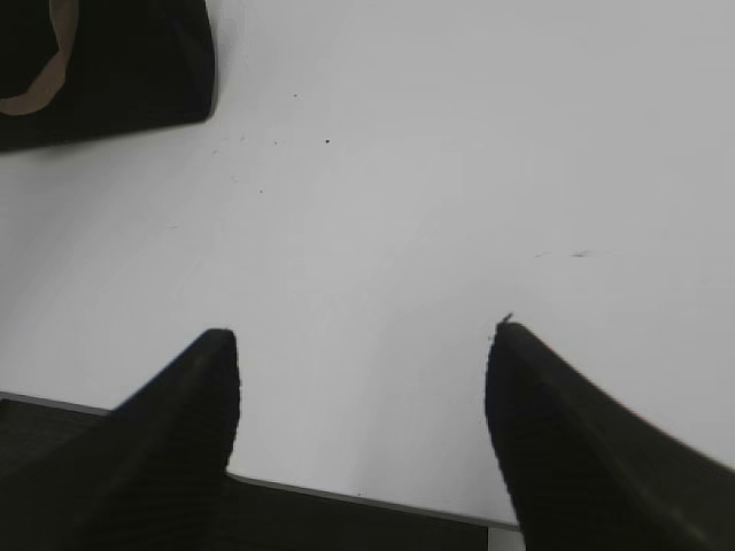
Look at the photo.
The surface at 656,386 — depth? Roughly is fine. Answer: approx. 337 mm
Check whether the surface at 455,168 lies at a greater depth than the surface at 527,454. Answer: yep
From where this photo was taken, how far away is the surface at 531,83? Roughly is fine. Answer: approx. 490 mm
